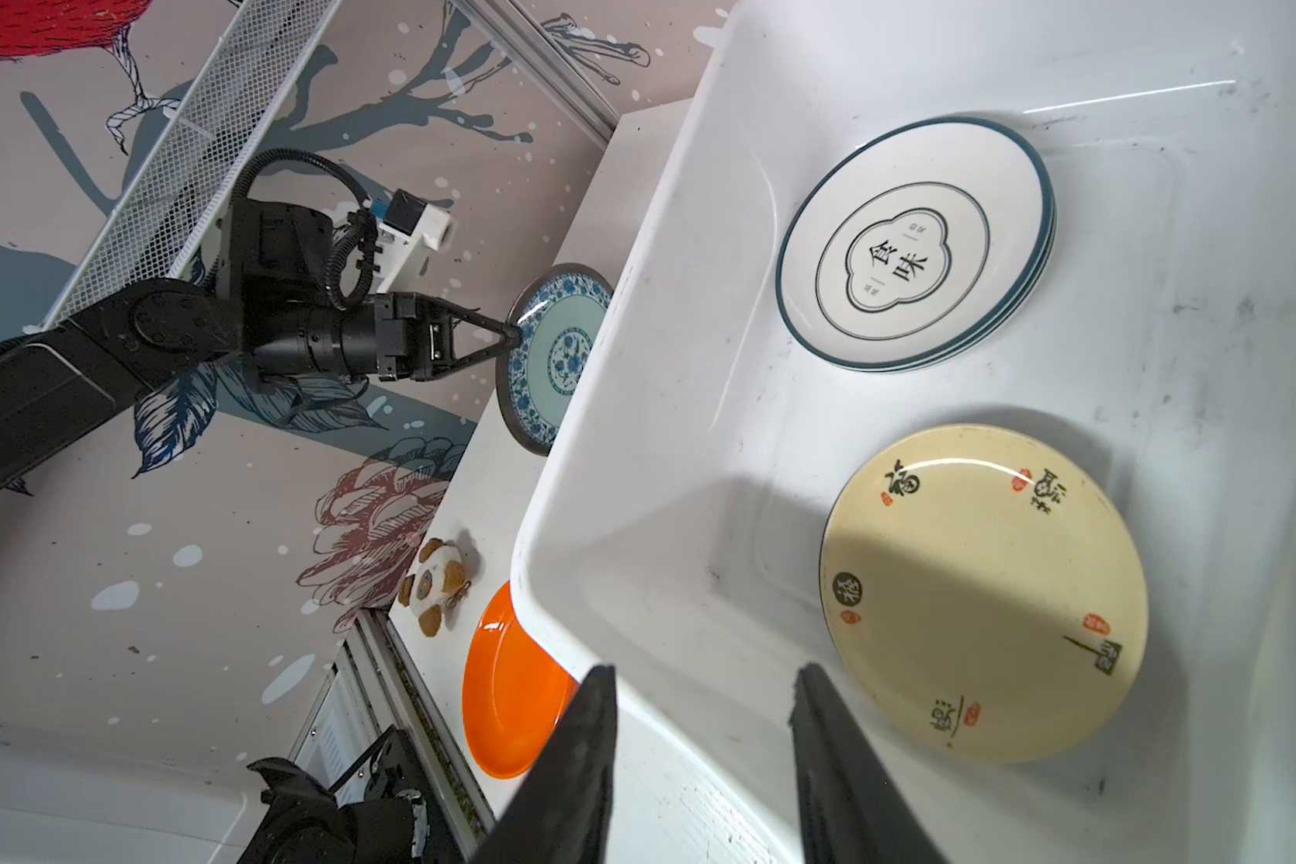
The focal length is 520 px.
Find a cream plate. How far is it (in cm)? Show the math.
Pixel: (979, 594)
Edges: (871, 697), (1101, 488)
Span in pixels = sqrt((1101 - 871)^2 + (697 - 488)^2) = 311 px
Actual span ≈ 14.7 cm
Depth = focal length * actual span / span in pixels = 520 * 14.7 / 311 = 24.6 cm
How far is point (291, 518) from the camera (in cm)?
63.4
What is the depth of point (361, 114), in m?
0.60
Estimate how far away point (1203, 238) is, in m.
0.27
